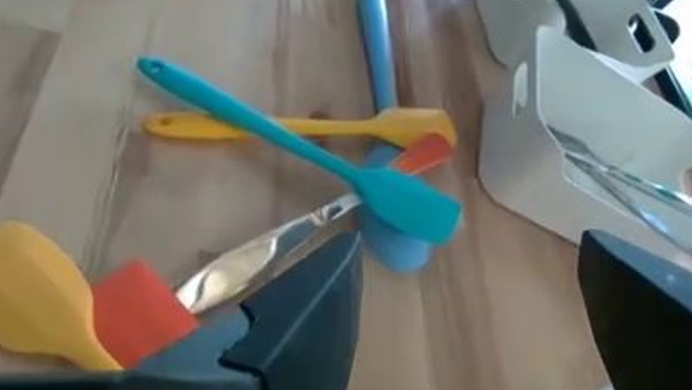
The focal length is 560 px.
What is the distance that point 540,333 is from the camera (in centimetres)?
37.4

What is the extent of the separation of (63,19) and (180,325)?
194mm

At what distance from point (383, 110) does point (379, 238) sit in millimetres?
109

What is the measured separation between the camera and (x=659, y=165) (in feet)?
1.61

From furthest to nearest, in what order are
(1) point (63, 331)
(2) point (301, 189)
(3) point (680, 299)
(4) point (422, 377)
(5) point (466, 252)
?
(5) point (466, 252) → (2) point (301, 189) → (4) point (422, 377) → (1) point (63, 331) → (3) point (680, 299)

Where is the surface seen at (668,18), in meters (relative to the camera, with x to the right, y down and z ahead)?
(0.458, -0.250, 0.726)

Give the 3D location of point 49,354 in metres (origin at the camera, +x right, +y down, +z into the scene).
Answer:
(-0.120, 0.065, 0.254)

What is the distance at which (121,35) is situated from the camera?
35.2 cm

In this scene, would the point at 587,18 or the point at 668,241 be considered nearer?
the point at 668,241

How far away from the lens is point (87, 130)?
31.2 cm

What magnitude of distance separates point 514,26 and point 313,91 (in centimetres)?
22.0

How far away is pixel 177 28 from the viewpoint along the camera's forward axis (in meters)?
0.37

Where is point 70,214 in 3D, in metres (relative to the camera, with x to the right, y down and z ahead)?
(-0.129, 0.008, 0.287)

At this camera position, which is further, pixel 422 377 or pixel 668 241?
pixel 668 241

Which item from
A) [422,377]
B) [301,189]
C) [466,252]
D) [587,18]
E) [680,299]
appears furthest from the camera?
[587,18]

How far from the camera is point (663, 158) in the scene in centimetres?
48.6

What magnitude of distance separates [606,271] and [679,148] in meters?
0.47

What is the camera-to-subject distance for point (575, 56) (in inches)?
17.19

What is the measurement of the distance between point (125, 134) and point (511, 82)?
28.3 centimetres

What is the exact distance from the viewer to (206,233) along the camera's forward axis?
31.1cm

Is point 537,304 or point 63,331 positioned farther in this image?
point 537,304

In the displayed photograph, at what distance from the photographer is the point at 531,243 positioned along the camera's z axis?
0.42 metres

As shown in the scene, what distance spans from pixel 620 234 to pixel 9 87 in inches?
15.78
